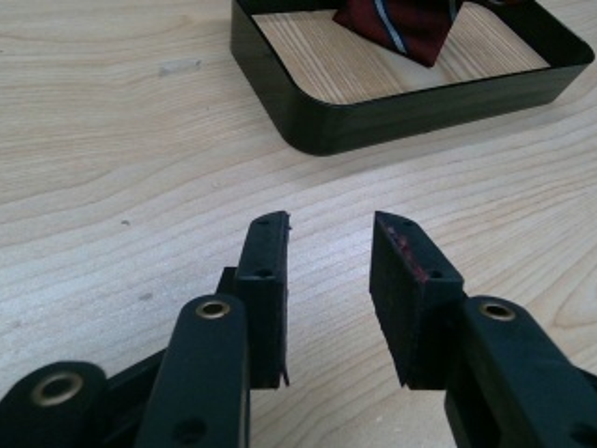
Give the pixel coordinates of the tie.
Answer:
(403, 28)

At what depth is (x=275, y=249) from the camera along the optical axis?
8.5 centimetres

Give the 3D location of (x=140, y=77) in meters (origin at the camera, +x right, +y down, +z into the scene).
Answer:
(-0.075, -0.070, 0.190)

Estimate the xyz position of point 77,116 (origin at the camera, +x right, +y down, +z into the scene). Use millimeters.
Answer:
(-94, -46, 169)

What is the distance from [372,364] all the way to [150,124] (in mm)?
134

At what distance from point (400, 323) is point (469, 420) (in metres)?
0.023

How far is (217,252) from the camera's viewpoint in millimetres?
150

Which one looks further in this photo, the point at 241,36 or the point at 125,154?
the point at 241,36

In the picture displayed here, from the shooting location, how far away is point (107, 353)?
12.3 cm

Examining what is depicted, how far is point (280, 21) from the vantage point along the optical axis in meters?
0.222

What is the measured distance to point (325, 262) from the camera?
0.517ft

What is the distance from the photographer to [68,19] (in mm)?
200

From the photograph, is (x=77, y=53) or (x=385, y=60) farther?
(x=385, y=60)

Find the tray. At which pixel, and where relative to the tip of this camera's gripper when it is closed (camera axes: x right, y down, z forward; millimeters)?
(381,105), offset (28, -58, 59)

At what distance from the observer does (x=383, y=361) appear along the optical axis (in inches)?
5.57

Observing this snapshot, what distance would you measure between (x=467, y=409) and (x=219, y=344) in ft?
0.138

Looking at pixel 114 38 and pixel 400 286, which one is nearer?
pixel 400 286

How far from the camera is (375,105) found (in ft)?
0.559

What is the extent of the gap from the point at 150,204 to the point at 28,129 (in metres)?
0.060
